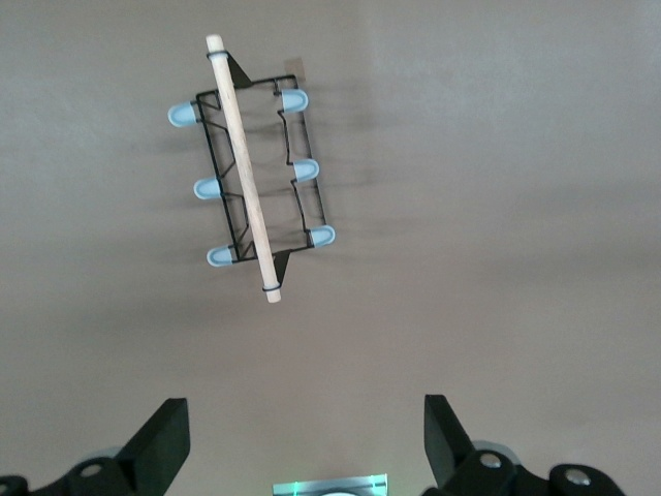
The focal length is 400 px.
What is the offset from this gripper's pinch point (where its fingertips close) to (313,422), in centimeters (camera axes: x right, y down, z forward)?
(-2.2, 21.0, 47.7)

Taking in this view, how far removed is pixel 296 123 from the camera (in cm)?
53.2

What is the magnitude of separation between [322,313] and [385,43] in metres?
0.38

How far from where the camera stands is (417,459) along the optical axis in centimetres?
66.6

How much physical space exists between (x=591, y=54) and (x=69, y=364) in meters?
0.86

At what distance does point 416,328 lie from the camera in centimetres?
61.1

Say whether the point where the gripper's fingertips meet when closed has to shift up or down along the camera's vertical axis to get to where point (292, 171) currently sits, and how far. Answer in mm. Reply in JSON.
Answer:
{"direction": "up", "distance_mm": 173}

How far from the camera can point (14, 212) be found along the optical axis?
540 millimetres

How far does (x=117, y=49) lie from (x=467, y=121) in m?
0.46

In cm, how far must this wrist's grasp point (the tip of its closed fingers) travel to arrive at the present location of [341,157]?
42.7

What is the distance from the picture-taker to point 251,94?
52.0cm

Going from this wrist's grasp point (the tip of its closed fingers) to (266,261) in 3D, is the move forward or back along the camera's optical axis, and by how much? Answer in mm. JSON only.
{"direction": "forward", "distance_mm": 230}

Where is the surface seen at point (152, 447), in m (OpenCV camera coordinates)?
(-0.055, 0.059, 0.120)

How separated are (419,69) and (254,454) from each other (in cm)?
63.2

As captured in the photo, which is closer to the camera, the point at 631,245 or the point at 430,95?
the point at 430,95

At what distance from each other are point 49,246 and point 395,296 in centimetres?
49.6

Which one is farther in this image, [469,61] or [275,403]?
[275,403]

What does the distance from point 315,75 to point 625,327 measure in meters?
0.61

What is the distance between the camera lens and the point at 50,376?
1.970 feet

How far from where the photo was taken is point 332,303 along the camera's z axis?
0.59 metres

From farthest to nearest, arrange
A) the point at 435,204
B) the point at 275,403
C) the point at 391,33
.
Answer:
the point at 275,403 → the point at 435,204 → the point at 391,33

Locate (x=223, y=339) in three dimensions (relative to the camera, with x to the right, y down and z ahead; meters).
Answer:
(-0.165, 0.131, 0.600)

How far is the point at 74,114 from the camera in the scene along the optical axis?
515mm

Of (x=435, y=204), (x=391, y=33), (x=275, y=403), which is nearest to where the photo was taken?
(x=391, y=33)

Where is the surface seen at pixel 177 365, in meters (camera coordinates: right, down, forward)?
(-0.238, 0.172, 0.606)

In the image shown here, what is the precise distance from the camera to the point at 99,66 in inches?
19.79
